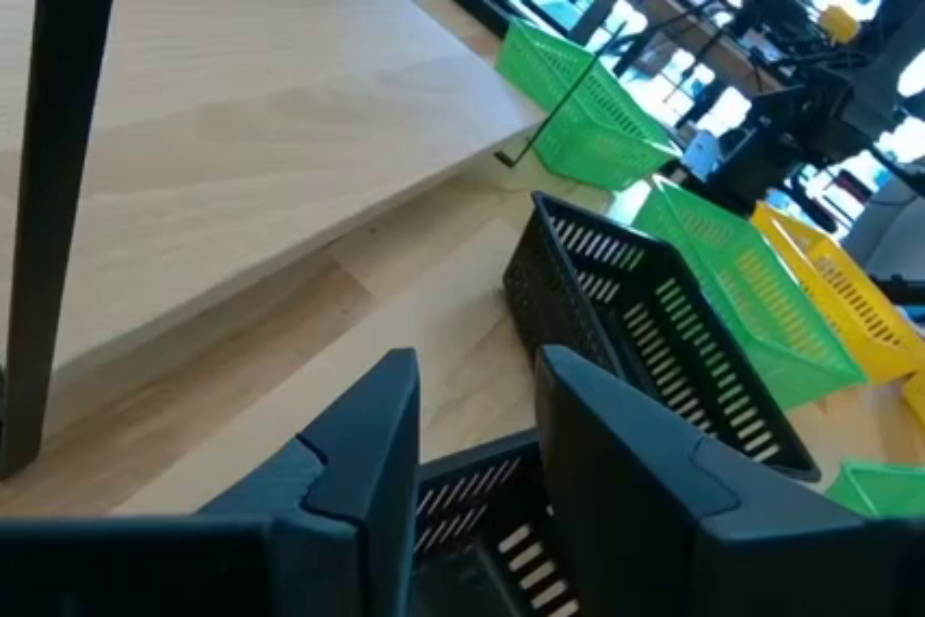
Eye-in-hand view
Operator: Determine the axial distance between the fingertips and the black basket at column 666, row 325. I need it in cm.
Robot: 26.7 centimetres.
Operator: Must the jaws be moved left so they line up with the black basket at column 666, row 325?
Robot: No.
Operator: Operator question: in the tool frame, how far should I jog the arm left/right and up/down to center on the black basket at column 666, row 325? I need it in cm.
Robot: 13.4 centimetres right; 11.7 centimetres down.
